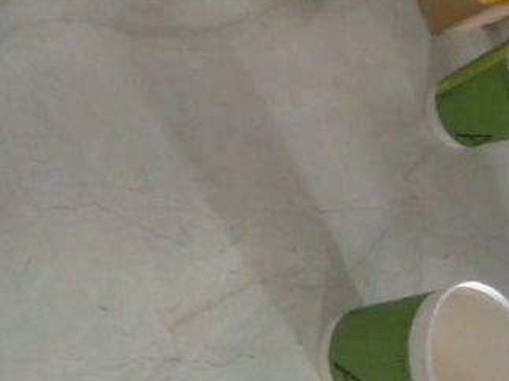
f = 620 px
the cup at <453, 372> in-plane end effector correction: right: 13 cm, then down: 23 cm
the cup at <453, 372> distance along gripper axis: 20 cm
